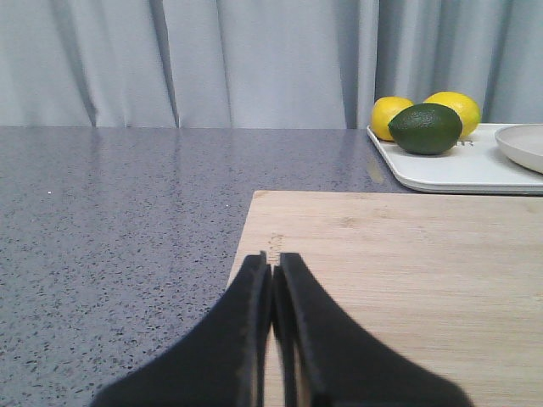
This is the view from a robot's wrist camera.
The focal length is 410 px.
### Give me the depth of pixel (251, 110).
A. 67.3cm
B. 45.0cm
A.

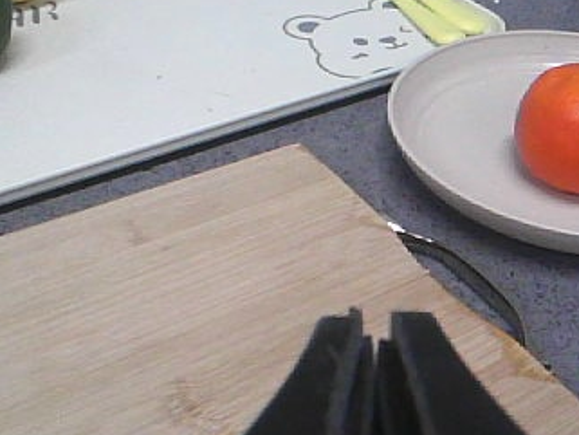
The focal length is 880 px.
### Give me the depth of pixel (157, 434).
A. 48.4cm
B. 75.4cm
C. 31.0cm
C.

